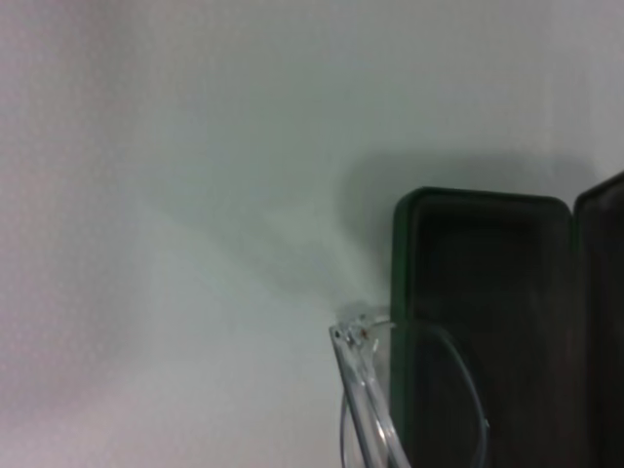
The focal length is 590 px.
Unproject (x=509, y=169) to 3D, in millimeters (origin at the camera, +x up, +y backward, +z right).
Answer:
(25, -224, 72)

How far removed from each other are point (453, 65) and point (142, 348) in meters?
0.149

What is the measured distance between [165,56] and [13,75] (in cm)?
4.7

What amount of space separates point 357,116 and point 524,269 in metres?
0.082

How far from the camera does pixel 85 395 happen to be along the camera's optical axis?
0.182 metres

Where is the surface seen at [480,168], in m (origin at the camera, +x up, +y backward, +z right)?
(0.025, -0.221, 0.060)

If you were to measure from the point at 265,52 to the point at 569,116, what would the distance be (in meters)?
0.121

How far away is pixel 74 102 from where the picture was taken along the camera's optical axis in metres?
0.188

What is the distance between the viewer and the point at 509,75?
0.228 meters

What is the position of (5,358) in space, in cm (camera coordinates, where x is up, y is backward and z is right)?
(-3.7, -17.8, -9.4)

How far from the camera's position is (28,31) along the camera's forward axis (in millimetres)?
187

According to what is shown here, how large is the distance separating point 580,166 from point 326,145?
10.2 cm

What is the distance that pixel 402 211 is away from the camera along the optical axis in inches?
8.25

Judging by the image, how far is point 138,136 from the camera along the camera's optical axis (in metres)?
0.192

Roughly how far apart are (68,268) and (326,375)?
9.0cm

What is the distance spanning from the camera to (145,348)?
0.616ft

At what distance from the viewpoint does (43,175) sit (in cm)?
18.4

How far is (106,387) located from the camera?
184mm
